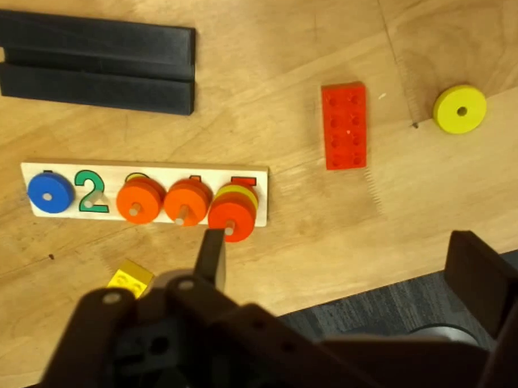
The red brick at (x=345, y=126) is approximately 3 centimetres in width.
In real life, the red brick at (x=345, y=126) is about 7 centimetres long.
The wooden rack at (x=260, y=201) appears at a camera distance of 35 centimetres.
